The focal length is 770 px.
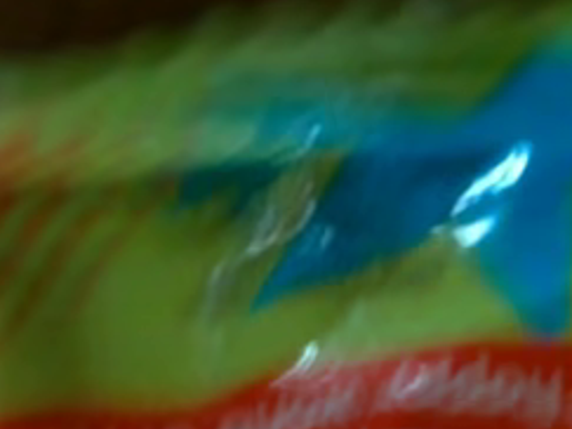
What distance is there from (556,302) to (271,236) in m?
0.019

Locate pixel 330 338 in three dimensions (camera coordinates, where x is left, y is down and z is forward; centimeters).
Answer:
(-0.3, 0.8, 5.0)

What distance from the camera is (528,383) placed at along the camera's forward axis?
0.050 m

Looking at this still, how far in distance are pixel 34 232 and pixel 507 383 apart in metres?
0.033

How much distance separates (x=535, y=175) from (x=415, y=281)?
0.010 m

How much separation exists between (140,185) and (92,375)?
0.042ft

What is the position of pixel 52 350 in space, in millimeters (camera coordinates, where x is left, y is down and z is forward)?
(15, 9, 52)

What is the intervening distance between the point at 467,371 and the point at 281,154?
19mm

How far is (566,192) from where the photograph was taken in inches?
1.79

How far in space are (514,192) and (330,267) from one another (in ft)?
0.041

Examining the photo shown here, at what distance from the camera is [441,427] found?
0.171 ft

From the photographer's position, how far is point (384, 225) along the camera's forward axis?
1.89 inches

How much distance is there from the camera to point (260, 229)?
4.9cm

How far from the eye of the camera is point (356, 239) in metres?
0.048

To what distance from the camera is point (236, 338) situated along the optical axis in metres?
0.049

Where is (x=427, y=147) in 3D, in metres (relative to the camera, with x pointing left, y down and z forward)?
(-0.009, -0.004, 0.046)

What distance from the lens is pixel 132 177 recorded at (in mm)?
49

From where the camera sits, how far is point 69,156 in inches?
1.96
